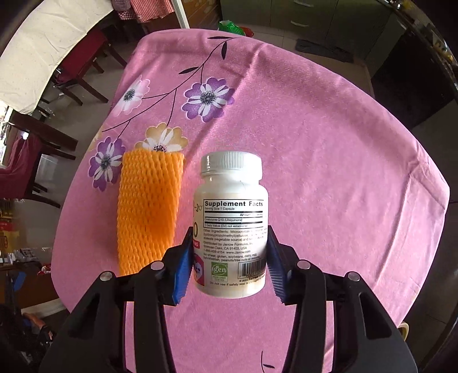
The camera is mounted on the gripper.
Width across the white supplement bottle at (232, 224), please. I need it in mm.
~37 mm

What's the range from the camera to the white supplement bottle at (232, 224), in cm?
~7.6 cm

